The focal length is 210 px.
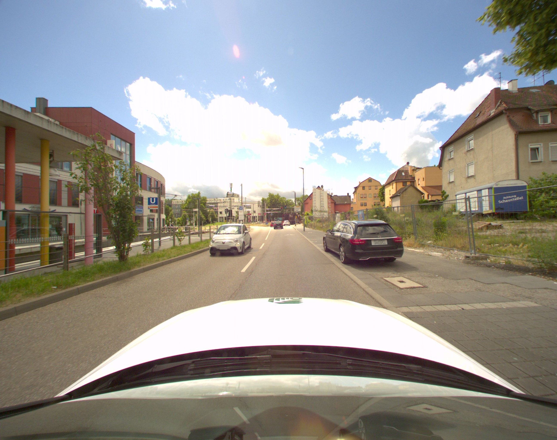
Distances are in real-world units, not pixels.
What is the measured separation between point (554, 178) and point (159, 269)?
26642 millimetres

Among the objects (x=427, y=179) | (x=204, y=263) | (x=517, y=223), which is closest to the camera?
(x=204, y=263)

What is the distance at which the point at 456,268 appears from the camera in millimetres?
5704

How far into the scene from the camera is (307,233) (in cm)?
2345

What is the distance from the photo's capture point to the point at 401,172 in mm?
58611

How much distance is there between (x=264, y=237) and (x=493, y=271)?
17.6 meters

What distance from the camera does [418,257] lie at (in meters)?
7.44

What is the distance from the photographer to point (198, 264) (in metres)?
7.75

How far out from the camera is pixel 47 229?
8.11 metres

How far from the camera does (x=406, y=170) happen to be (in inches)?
2314

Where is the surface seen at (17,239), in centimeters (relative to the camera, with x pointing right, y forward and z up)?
(-917, 721, -69)

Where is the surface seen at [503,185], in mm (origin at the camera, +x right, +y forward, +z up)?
(17314, 16321, 2596)

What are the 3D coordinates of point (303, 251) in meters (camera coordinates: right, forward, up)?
(1.07, 10.40, -1.61)

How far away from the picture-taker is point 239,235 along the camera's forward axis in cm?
1050

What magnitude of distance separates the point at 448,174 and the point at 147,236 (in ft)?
112

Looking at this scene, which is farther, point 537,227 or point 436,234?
point 537,227

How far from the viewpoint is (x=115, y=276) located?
5383 mm

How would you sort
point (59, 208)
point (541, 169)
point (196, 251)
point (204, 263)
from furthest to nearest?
1. point (59, 208)
2. point (541, 169)
3. point (196, 251)
4. point (204, 263)

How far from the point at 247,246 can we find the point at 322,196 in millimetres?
32037

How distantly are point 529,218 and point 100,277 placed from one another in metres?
26.2

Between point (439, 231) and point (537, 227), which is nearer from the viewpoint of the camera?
point (439, 231)

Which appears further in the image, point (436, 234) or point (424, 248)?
point (436, 234)

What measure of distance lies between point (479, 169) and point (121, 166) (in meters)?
30.6
